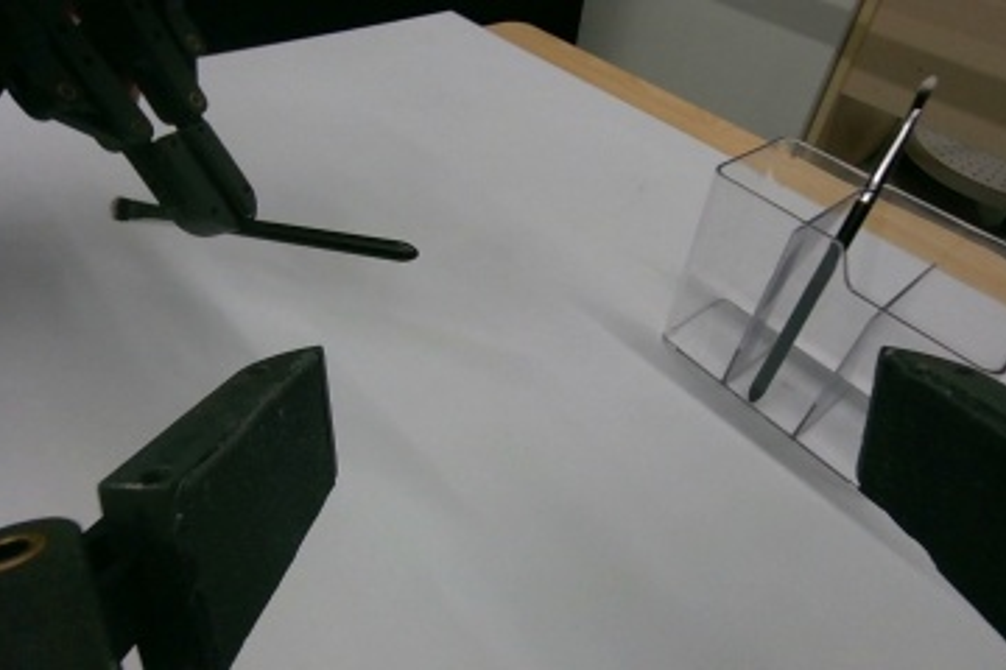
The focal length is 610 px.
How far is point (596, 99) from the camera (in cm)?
52.9
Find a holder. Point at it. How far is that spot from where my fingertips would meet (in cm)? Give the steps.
Where the fingertips would meet: pixel (588, 370), depth ≈ 11.2 cm
Holder: pixel (940, 291), depth ≈ 25.3 cm
Ahead = object depth − fingertip depth = 25.3 − 11.2 = 14.1 cm
Right of the fingertips ≈ 15.8 cm
Down from the fingertips ≈ -2.4 cm
Straight-line distance = √(ahead² + right² + down²) = √(14.1² + 15.8² + (-2.4)²) = 21.3 cm
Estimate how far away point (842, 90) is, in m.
1.37
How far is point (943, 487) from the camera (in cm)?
8.0
